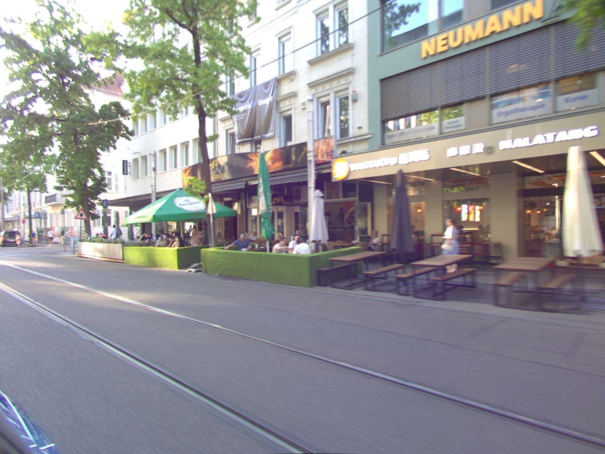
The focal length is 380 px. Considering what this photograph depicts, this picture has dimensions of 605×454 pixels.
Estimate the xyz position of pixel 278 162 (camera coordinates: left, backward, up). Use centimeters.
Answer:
(96, -1540, 256)

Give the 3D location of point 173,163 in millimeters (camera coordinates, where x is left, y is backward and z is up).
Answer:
(9177, -27257, 4402)

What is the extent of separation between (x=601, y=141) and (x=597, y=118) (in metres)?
0.50

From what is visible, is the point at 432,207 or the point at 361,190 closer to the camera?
the point at 432,207

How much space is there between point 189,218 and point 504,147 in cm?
1260

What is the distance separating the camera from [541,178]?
11.6 metres

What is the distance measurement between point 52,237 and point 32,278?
33.5 meters

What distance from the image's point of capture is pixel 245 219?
21.0 metres

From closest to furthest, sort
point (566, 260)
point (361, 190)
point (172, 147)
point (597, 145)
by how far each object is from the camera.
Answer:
point (597, 145) < point (566, 260) < point (361, 190) < point (172, 147)

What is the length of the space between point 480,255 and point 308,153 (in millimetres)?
6577

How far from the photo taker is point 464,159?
984 centimetres

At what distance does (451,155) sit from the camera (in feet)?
33.1

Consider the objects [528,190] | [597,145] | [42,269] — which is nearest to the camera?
[597,145]

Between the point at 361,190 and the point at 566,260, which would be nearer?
the point at 566,260

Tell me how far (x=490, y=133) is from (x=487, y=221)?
8.23 meters

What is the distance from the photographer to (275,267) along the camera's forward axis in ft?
35.6

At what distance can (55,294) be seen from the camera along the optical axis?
9550mm

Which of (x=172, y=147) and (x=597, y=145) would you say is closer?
(x=597, y=145)

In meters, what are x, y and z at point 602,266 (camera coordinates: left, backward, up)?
(-8.66, -10.56, -1.12)

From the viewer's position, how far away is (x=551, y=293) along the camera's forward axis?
7520 millimetres

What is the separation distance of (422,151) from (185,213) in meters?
10.6

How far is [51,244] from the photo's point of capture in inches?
1635

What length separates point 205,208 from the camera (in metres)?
15.0
